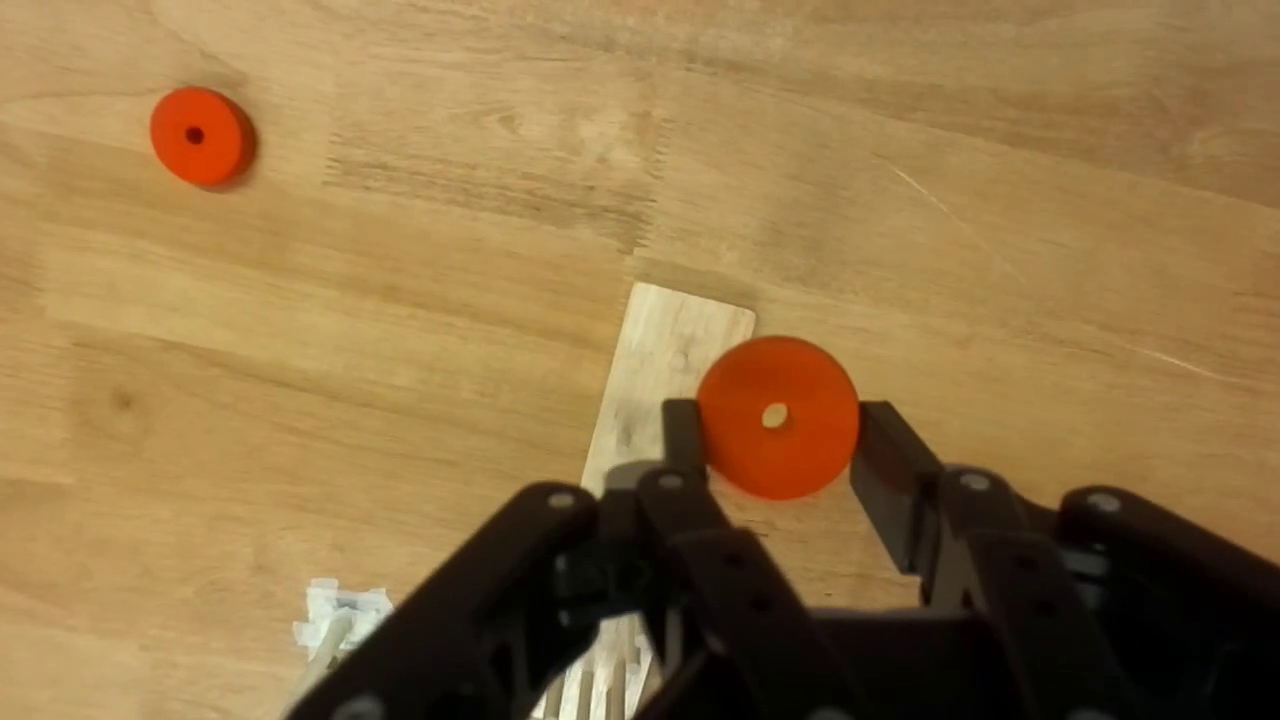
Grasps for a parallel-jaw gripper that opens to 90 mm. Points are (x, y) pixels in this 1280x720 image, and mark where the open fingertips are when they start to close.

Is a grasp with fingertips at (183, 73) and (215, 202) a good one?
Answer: Yes

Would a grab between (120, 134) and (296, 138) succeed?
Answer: Yes

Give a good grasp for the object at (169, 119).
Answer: [[206, 61], [210, 209]]

